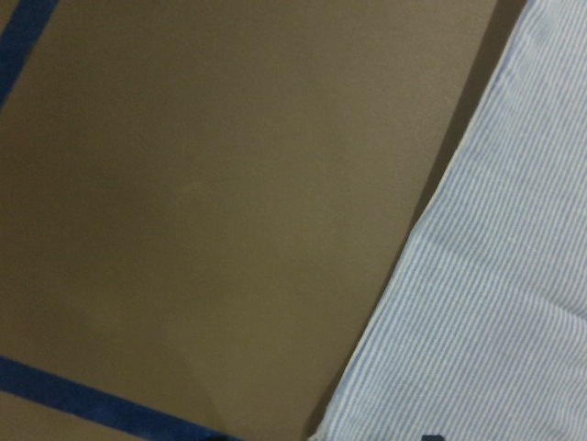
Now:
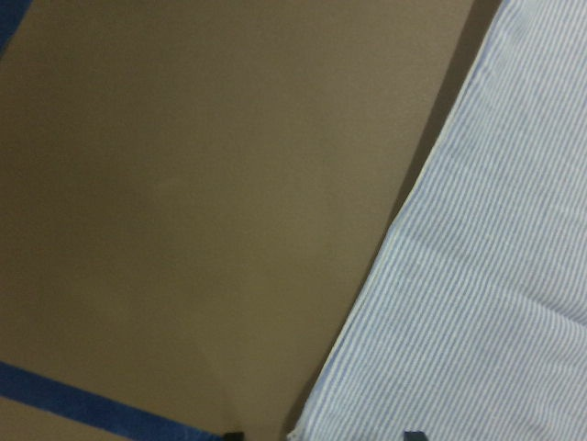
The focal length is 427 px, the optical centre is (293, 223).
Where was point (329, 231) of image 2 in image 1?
[351, 235]
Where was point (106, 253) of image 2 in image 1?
[130, 256]
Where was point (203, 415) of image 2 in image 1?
[225, 419]
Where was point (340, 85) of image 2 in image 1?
[363, 89]
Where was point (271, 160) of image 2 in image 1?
[294, 164]
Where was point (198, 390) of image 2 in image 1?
[221, 393]
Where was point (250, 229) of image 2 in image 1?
[273, 233]
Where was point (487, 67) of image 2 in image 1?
[511, 70]
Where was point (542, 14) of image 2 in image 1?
[566, 15]
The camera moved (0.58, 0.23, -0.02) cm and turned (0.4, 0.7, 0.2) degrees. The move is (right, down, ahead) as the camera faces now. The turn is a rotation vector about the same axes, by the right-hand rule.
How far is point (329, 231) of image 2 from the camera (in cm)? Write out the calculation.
Same point in image 1: (351, 235)
Lens distortion: small
With the camera's turn undone = (351, 235) rotated by (-0.4, -0.7, -0.2) degrees = (346, 238)
Parallax in x = 346 − 329 = 17 px
Pixels from centre = 346 − 293 = 53 px
Depth = (focal length × move right − pixels from centre × move ahead) ÷ parallax = (427 × 0.58 − 53 × (-0.02)) ÷ 17 = (247.66 − (-1.06)) ÷ 17 = 248.72 ÷ 17 = 14.6 cm
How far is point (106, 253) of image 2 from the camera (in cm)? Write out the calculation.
Same point in image 1: (130, 256)
Lens distortion: small
With the camera's turn undone = (130, 256) rotated by (-0.4, -0.7, -0.2) degrees = (124, 260)
Parallax in x = 124 − 106 = 18 px
Pixels from centre = 124 − 293 = -169 px
Depth = (focal length × move right − pixels from centre × move ahead) ÷ parallax = (427 × 0.58 − (-169) × (-0.02)) ÷ 18 = (247.66 − 3.38) ÷ 18 = 244.28 ÷ 18 = 13.6 cm
